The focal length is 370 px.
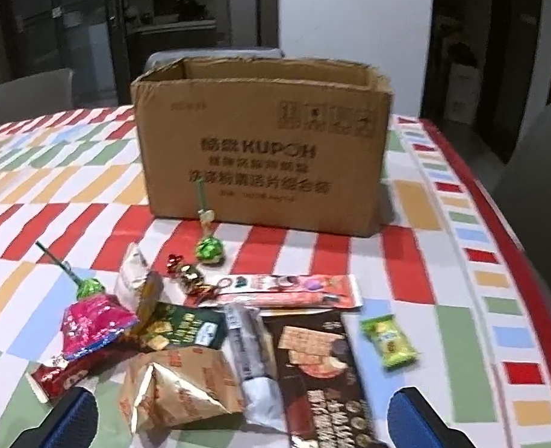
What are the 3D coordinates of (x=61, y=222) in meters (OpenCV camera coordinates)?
(-0.250, -0.010, 0.386)

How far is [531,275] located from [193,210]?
1.200 feet

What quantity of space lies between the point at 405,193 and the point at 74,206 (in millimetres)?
412

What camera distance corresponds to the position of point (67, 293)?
289 millimetres

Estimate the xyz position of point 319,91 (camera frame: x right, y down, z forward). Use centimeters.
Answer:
(3.6, -10.7, 28.6)

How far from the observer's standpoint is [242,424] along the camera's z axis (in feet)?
0.662

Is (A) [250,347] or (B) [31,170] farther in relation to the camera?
(B) [31,170]

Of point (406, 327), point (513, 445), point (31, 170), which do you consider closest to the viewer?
point (513, 445)

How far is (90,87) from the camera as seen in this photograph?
1.660m

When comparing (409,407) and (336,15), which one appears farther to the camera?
(336,15)

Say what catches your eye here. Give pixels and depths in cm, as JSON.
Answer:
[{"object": "pink bag", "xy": [93, 327], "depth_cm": 22.0}, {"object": "tan bag", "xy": [180, 391], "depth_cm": 18.0}, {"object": "open brown cardboard box", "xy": [262, 152], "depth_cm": 32.5}, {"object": "small green candy", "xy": [388, 342], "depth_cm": 24.2}, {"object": "dark brown cracker pack", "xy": [322, 384], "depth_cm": 21.2}]

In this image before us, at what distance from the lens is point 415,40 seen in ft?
4.186

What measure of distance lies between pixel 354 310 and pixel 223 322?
0.343ft

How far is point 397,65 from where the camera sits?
4.423ft

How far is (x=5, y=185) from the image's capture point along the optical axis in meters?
0.476

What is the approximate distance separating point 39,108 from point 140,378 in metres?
0.960

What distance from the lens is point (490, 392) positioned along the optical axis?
0.218 m

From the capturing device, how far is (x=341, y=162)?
1.049 ft
